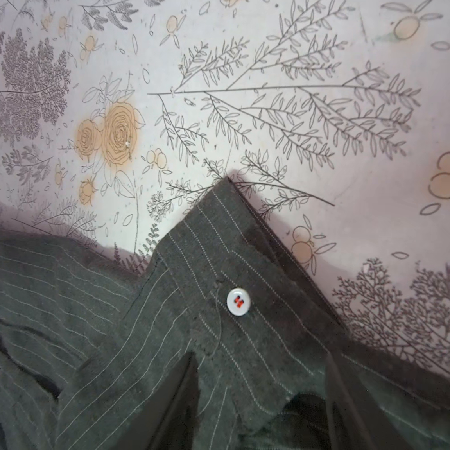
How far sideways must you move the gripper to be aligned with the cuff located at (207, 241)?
Relative to the jaws, the side-to-side position of the cuff located at (207, 241) is 3 cm left.
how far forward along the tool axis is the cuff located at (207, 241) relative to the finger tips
For the fingertips to be even with the cuff located at (207, 241), the arm must advance 6 cm.
